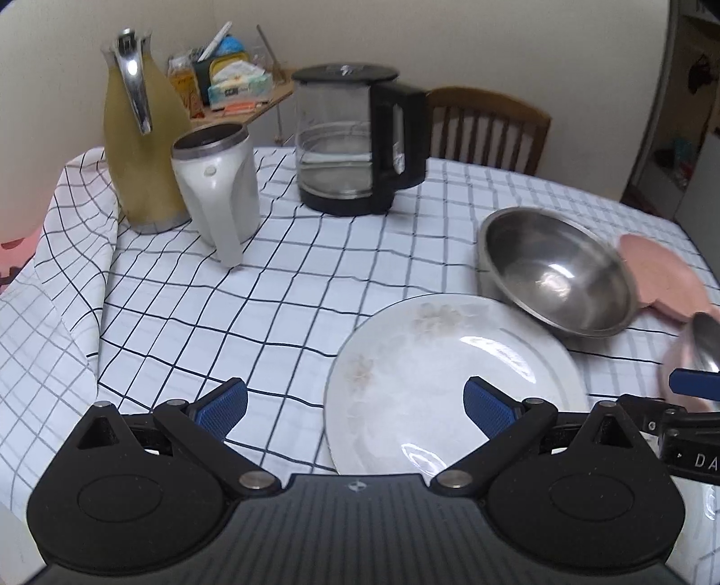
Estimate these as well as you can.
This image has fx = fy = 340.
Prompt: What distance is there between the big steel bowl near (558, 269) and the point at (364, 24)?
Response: Roughly 38.6in

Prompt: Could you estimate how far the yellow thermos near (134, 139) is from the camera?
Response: Roughly 12.1in

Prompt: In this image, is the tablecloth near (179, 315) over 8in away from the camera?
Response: Yes

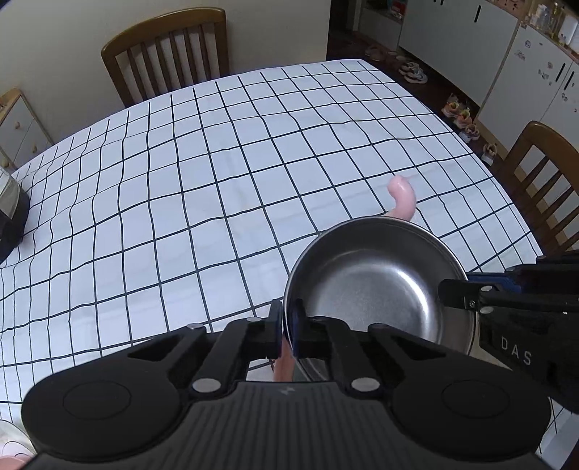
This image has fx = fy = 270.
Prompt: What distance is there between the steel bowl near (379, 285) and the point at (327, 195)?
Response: Roughly 4.8in

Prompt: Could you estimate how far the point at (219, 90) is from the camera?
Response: Roughly 14.4in

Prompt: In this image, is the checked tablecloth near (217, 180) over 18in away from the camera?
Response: No

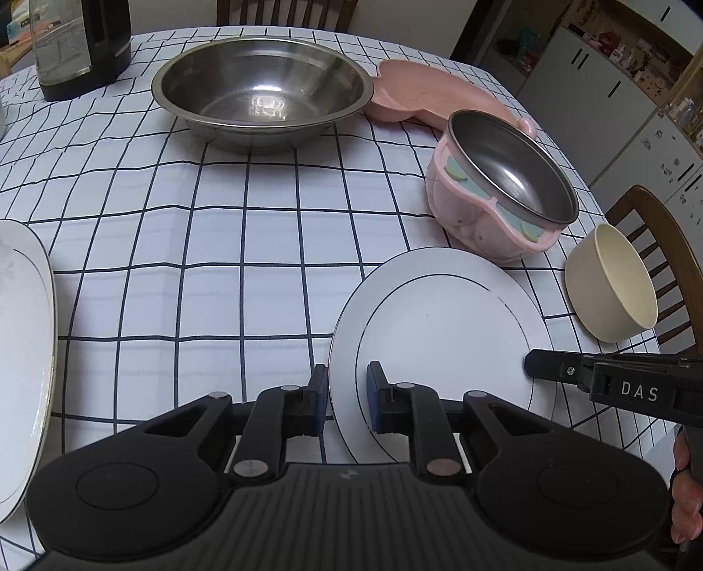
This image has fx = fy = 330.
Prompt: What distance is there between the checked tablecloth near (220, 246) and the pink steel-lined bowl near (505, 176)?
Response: Roughly 9.5in

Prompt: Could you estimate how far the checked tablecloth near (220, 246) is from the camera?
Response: Roughly 7.7in

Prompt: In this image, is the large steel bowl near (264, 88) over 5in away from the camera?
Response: Yes

